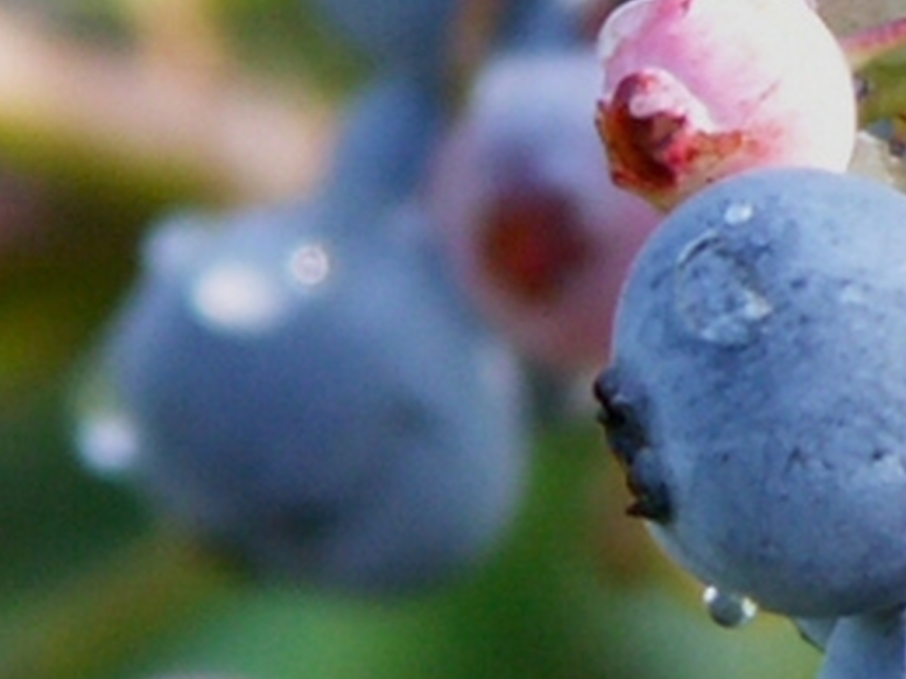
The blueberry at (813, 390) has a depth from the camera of 0.18 meters.
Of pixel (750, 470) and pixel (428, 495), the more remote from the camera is pixel (428, 495).
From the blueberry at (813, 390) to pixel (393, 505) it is 0.13 meters.
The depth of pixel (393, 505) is 0.31 meters.
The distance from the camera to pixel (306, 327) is 0.30 meters.
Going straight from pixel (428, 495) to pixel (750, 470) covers 0.13 meters.
